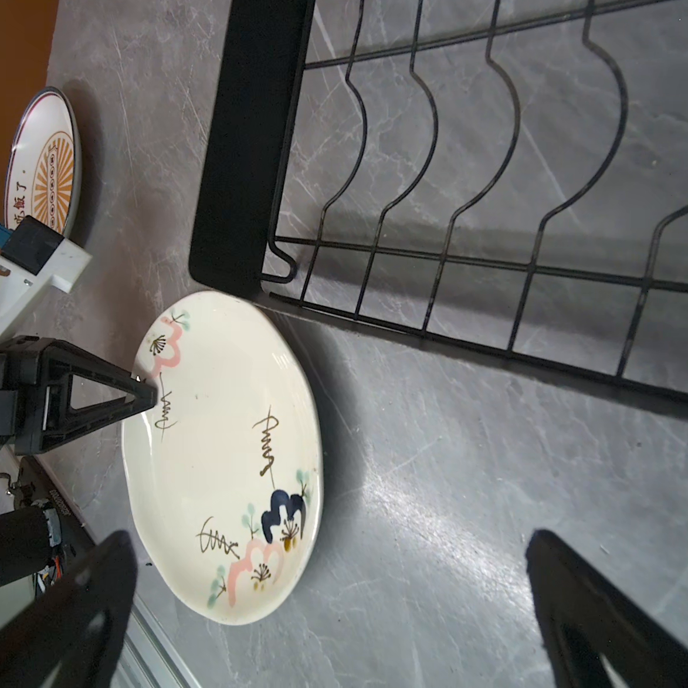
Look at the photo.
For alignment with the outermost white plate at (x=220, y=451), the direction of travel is left.
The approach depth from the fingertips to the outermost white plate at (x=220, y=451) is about 15.3 centimeters.
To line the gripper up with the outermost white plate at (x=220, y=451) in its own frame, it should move 8.1 centimeters to the left and 11.2 centimeters down.
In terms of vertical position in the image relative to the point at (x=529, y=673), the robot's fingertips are further up.
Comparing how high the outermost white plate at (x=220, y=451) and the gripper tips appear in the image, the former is higher.
